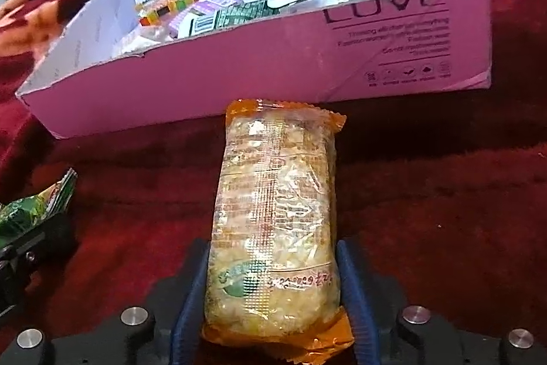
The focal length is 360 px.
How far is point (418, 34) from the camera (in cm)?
12.0
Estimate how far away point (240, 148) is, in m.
0.13
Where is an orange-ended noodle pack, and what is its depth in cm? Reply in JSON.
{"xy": [271, 293], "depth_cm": 9.8}
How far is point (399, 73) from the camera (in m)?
0.14
